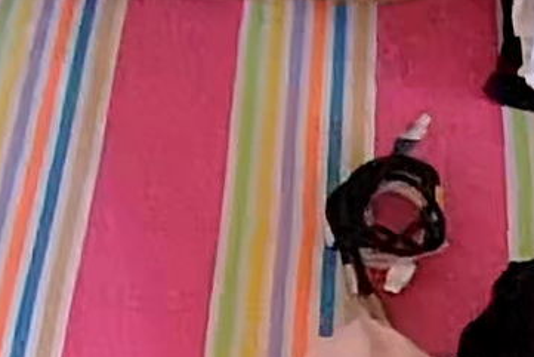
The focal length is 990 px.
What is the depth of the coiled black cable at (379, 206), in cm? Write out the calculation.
Opposite edges: (401, 134), (399, 294)
Physical size ≈ 11.6 cm
Size in pixels = √((401 - 399)² + (294 - 134)²) = 160 px
Distance = focal length · physical size / size in pixels = 990 · 11.6 / 160 = 71.8 cm
